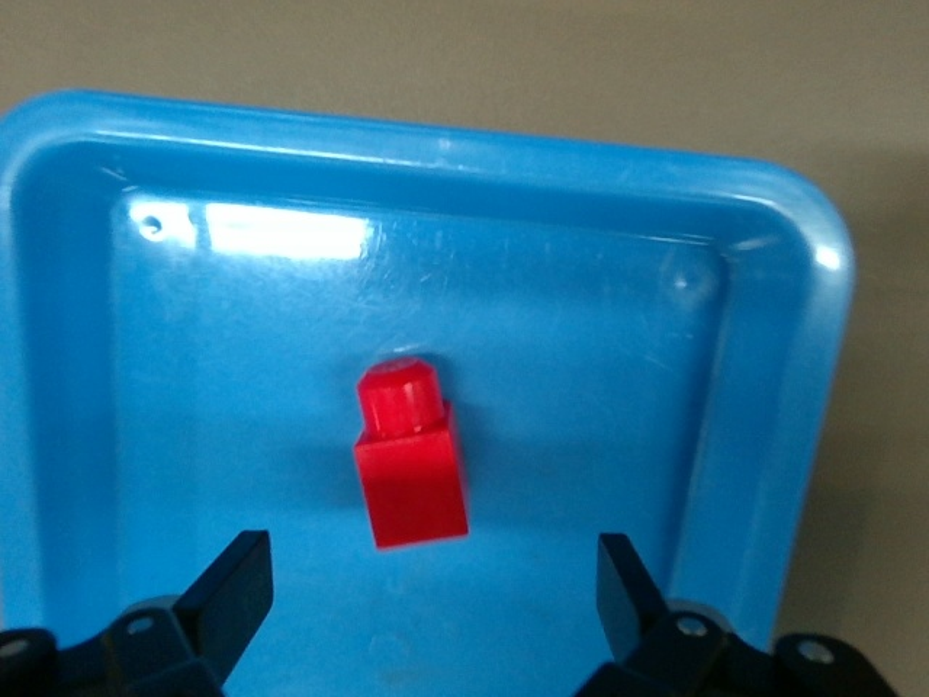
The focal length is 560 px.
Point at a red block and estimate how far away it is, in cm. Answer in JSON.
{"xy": [408, 458], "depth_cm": 17.9}
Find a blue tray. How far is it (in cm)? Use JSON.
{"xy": [627, 311], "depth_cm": 19.8}
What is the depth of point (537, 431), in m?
0.208
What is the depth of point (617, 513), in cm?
21.4
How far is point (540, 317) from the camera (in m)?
0.199
